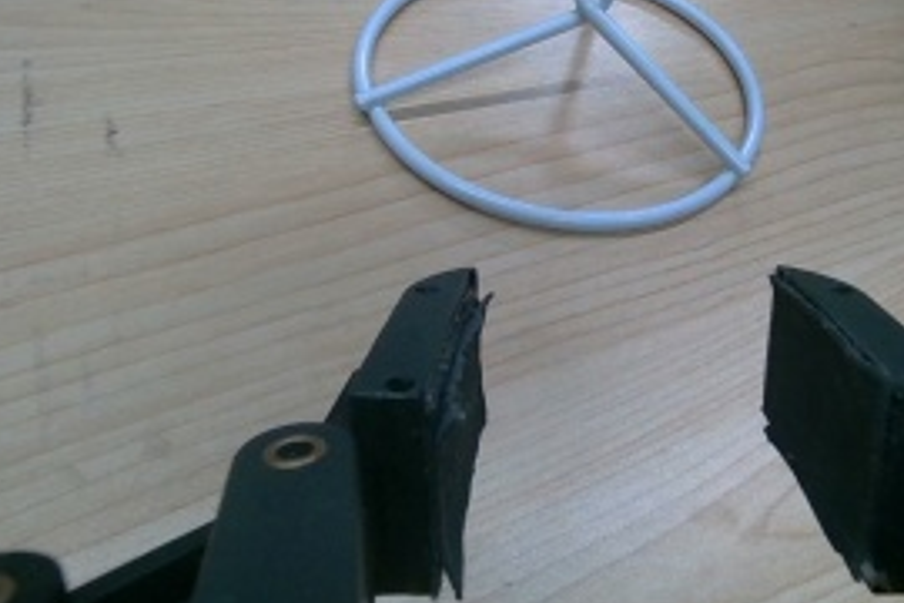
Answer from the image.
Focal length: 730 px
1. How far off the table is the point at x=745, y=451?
Relative to the table, the height of the point at x=745, y=451 is 0 mm.
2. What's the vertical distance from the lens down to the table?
The camera is 158 mm above the table.
